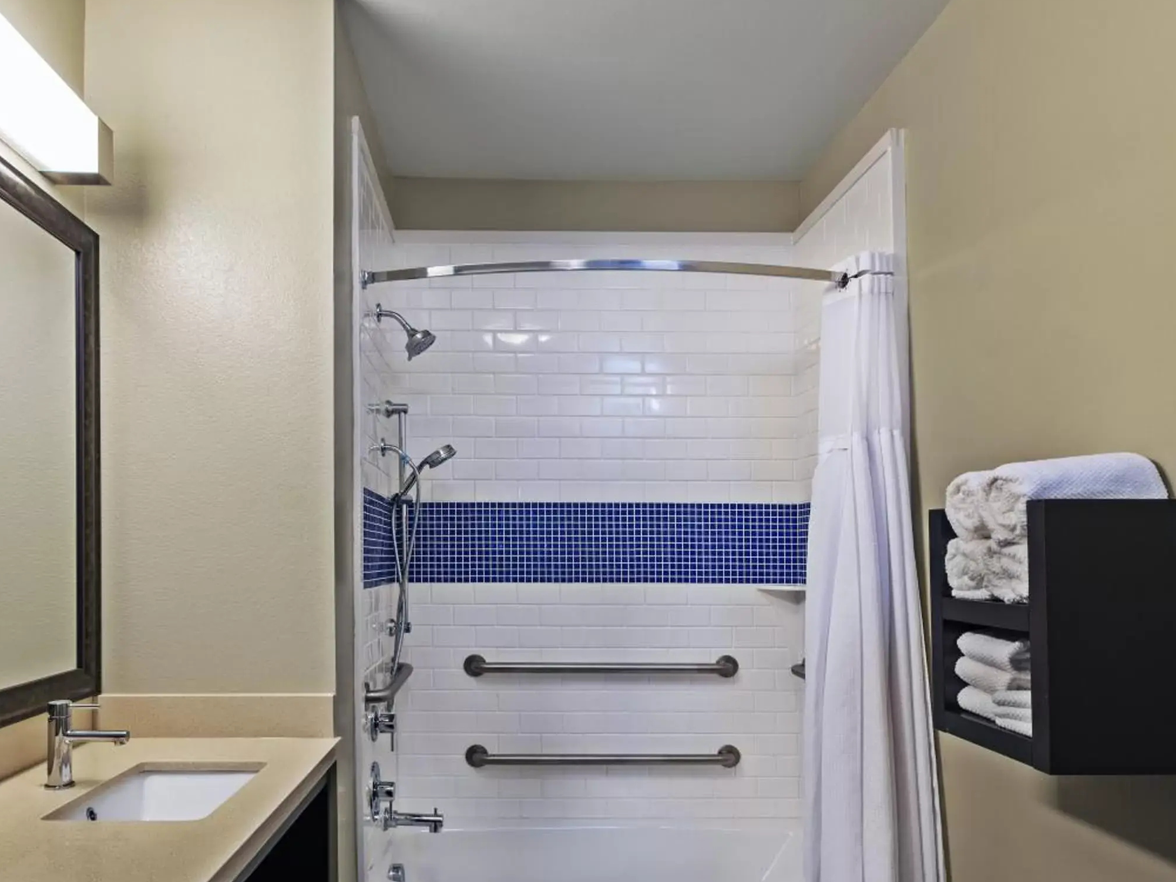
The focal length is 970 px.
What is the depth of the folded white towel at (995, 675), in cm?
174.1
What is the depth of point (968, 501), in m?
1.778
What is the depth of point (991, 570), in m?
1.738
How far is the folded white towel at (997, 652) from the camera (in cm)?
170.7
